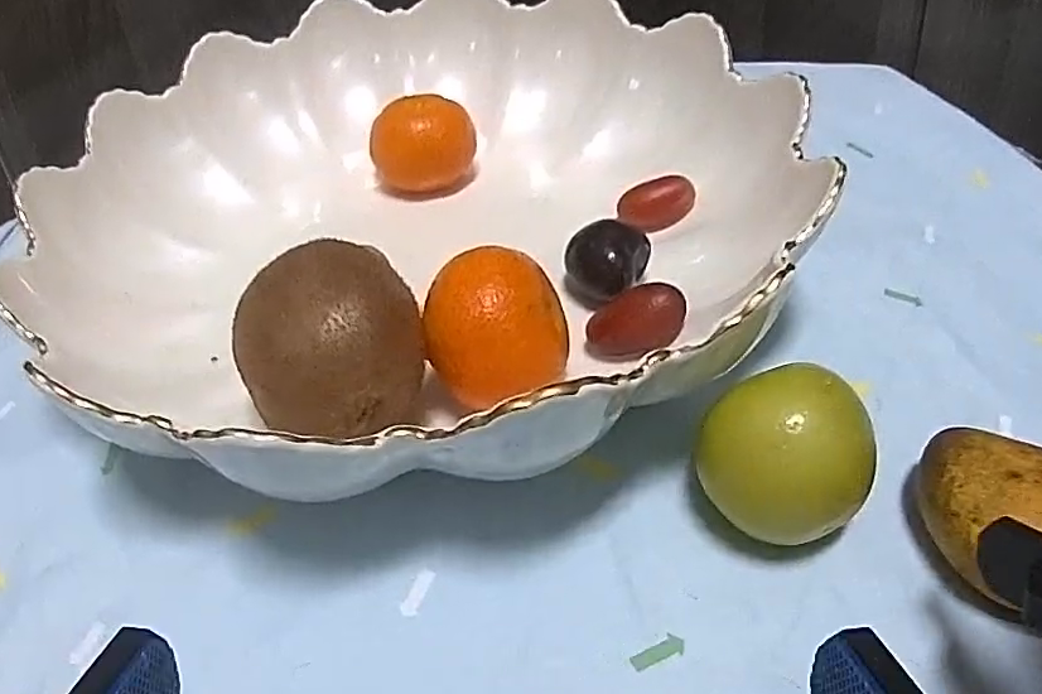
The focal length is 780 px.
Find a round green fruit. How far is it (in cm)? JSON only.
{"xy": [787, 447], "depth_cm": 17.5}
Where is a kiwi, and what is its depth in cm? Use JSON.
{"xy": [324, 333], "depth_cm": 18.6}
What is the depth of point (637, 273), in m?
0.25
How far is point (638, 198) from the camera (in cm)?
27.8
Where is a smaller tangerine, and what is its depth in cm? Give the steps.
Pixel: (423, 139)
Edge pixels: (370, 143), (476, 143)
Apparent size = 476 − 370 = 106 px
Actual size ≈ 4.3 cm
Depth = focal length × actual size ÷ apparent size = 780 × 4.3 ÷ 106 = 31.6 cm
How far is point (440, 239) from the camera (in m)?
0.29
